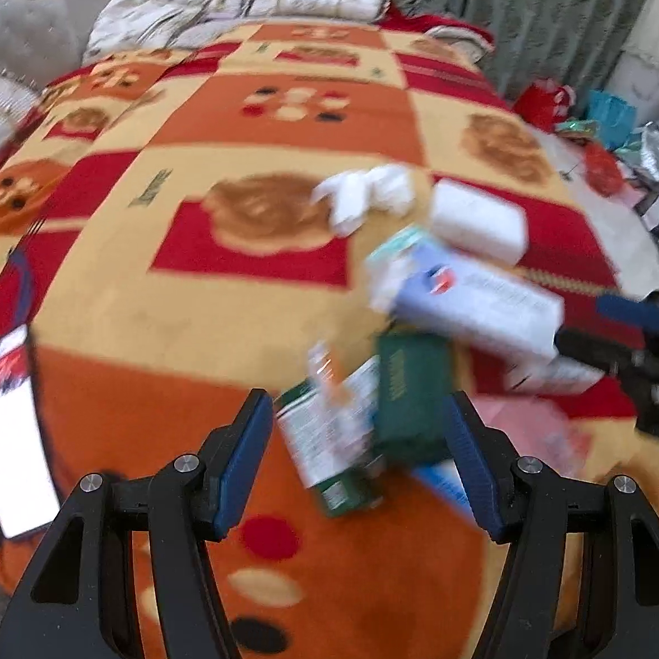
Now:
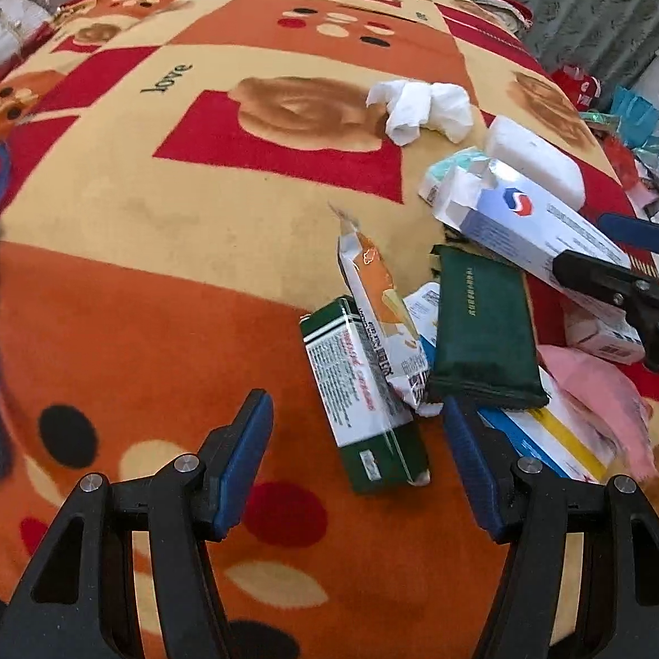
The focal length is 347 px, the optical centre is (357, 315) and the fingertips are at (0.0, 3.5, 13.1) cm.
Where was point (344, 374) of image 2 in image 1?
[309, 435]
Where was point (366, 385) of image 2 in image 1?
[322, 443]
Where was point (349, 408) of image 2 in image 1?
[315, 458]
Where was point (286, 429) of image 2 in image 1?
[268, 477]
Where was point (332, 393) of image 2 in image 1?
[299, 450]
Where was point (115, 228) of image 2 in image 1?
[127, 334]
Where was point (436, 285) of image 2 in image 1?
[377, 360]
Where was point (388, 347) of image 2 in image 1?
[340, 419]
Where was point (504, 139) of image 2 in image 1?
[441, 209]
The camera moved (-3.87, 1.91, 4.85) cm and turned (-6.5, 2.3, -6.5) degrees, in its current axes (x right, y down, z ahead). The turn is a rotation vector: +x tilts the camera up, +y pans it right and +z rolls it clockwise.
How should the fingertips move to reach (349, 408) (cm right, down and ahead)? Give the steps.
Match in image 1: (315, 458)
Lens distortion: too large to triangulate
Depth ≈ 12.6 cm
Right of the camera = (x - centre x) · depth / focal length = (349 - 357) · 12.6 / 347 = -0.3 cm
Down from the camera = (y - centre y) · depth / focal length = (408 - 315) · 12.6 / 347 = 3.4 cm
From the fingertips = (right, down, depth) - fingertips = (-0.3, 3.4, 12.6) - (0.0, 3.5, 13.1) = (-0.3, -0.1, -0.5) cm
Between the fingers? yes
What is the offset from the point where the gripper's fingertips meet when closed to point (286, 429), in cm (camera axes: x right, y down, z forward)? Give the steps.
Match in image 1: (268, 477)
Lens distortion: too large to triangulate
Depth ≈ 13.1 cm
Right of the camera ≈ -2.9 cm
Down from the camera ≈ 4.6 cm
From the fingertips = (right, down, depth) - fingertips = (-2.9, 4.6, 13.1) - (0.0, 3.5, 13.1) = (-2.9, 1.1, 0.0) cm
Between the fingers? maybe
